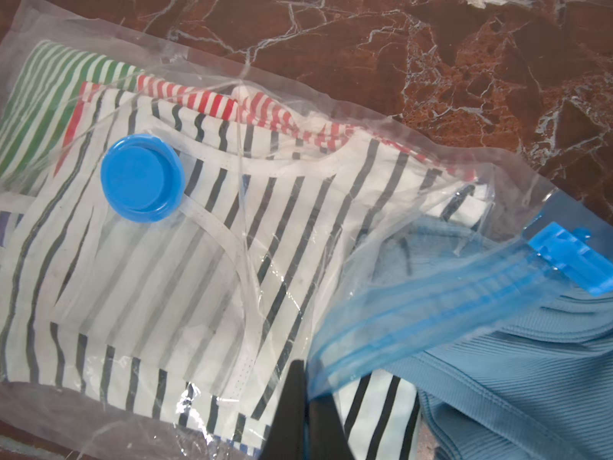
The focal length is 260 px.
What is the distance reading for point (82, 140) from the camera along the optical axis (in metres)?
0.209

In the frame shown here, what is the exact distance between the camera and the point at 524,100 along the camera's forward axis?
231 mm

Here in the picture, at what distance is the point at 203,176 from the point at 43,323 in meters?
0.150

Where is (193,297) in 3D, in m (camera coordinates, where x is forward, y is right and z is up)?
(0.188, -0.083, -0.046)

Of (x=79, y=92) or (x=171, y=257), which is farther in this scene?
(x=79, y=92)

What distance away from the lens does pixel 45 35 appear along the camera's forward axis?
0.238m

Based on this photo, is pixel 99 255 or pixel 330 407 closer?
pixel 330 407

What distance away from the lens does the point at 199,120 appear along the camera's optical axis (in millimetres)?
214

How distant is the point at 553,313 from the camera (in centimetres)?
18.1

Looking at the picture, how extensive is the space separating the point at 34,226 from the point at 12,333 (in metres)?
0.073

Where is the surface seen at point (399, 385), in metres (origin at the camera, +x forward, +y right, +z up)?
(0.186, 0.067, -0.105)

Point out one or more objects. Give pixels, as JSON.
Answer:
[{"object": "clear plastic vacuum bag", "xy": [185, 247]}]

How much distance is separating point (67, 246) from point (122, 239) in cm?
4.0

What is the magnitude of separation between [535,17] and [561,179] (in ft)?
0.509

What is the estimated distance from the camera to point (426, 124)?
0.738 ft

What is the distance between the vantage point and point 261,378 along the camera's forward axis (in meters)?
0.180

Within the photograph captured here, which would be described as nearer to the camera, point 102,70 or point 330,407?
point 330,407

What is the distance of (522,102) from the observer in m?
0.230
